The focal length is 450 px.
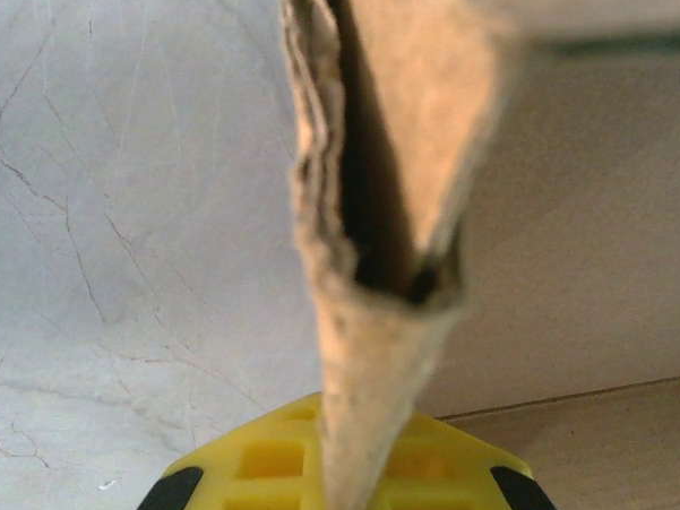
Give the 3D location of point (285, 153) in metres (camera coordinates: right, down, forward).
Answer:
(-0.030, -0.057, 0.249)

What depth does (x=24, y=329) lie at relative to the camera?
200 mm

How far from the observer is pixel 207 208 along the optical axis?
23.2cm

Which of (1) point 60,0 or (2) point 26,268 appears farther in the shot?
(2) point 26,268

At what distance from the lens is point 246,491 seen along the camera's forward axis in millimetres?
59

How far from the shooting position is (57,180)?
18.7 cm

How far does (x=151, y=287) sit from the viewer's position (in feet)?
0.751

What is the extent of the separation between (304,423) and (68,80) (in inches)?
6.83

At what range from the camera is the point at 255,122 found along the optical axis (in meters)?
0.231

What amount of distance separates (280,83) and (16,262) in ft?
0.487

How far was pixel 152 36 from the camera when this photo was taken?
18.9cm

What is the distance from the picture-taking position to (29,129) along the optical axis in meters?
0.175

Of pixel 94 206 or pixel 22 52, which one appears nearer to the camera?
pixel 22 52

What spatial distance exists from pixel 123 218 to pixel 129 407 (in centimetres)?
10.9

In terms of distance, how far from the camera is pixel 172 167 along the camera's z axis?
0.214 metres

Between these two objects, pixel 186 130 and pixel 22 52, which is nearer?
pixel 22 52

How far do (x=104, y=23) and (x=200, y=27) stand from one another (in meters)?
0.040

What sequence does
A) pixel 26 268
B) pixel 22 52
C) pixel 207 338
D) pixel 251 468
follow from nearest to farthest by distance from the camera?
1. pixel 251 468
2. pixel 22 52
3. pixel 26 268
4. pixel 207 338

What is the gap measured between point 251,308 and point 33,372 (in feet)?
0.373

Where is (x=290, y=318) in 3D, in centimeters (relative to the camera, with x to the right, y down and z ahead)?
(-3.3, 4.2, 29.5)

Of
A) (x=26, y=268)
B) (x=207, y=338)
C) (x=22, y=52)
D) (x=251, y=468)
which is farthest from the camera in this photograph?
(x=207, y=338)

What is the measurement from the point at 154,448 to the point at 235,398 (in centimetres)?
5.5

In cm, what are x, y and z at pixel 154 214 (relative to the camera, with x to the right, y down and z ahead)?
(-9.1, -2.0, 21.7)
